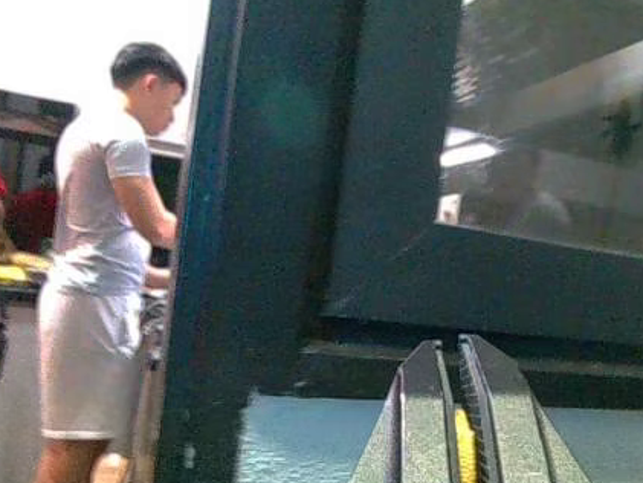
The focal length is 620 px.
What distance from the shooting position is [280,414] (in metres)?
0.323

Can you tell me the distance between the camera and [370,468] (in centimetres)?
7.8

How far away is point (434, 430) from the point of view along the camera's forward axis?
0.078 meters

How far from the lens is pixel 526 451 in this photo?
7.5 centimetres

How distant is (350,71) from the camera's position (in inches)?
13.03

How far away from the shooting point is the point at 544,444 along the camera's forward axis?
77 mm

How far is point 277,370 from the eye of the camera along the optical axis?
32.2 centimetres

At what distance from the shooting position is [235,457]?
31.9 cm

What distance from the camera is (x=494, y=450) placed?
7.4 centimetres
